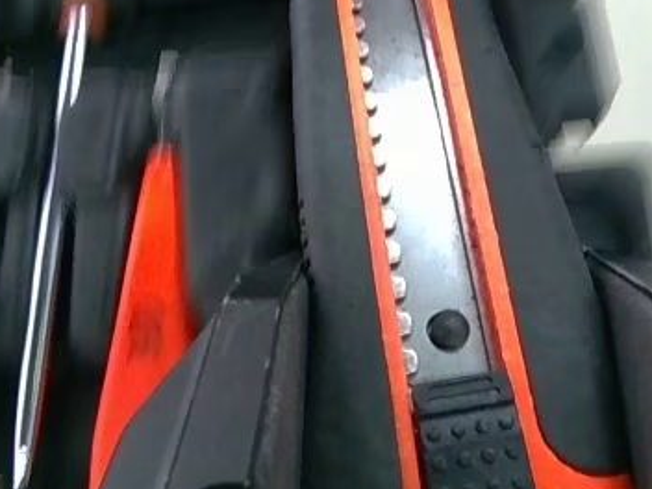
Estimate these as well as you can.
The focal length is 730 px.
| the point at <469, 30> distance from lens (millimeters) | 112 |
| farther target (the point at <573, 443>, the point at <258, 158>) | point at <258, 158> |
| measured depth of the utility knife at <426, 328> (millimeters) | 94 |
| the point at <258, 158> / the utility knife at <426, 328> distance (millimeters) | 38 |
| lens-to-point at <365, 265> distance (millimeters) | 97 |
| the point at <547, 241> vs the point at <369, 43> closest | point at <547, 241> |
